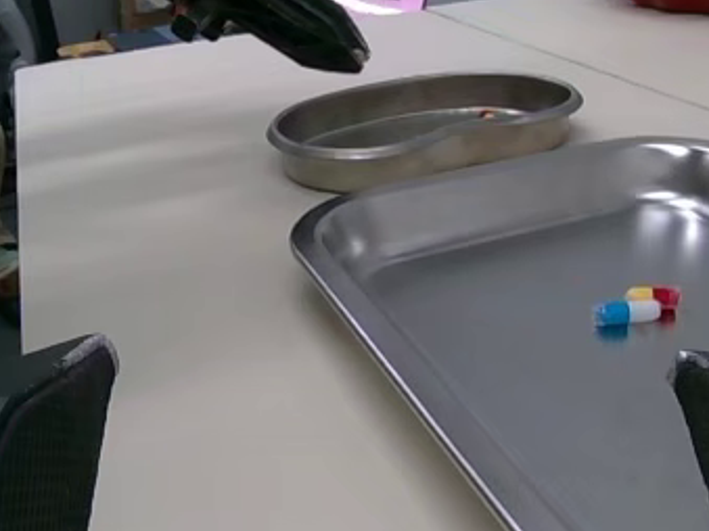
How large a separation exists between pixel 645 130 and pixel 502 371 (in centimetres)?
26.4

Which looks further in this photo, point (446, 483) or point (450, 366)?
point (450, 366)

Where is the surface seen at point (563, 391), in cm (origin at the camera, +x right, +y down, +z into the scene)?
(6.6, 4.1, 26.0)

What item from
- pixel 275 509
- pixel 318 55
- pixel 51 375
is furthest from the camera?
pixel 318 55

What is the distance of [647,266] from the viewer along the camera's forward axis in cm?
33.0

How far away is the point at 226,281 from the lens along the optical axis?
344mm

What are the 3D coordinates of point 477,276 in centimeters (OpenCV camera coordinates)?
(5.0, 0.5, 33.3)

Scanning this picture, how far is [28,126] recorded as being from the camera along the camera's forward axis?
0.573 meters

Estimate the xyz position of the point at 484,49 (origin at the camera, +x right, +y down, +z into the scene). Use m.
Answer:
(0.107, -0.178, 0.692)

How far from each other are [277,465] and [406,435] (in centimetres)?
4.0

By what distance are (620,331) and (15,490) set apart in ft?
0.832

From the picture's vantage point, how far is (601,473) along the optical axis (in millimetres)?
225

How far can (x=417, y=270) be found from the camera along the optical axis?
33.7 centimetres

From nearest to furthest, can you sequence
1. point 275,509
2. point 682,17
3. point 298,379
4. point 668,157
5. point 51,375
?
point 51,375
point 275,509
point 298,379
point 668,157
point 682,17

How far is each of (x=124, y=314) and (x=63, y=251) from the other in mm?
76

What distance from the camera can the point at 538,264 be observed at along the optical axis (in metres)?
0.338

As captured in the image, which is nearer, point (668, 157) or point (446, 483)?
point (446, 483)

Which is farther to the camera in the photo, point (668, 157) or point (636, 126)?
point (636, 126)

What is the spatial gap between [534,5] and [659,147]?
0.523 meters

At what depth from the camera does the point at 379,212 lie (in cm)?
34.1

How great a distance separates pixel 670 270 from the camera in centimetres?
32.5

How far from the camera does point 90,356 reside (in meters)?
0.093

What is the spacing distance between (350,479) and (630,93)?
0.412m
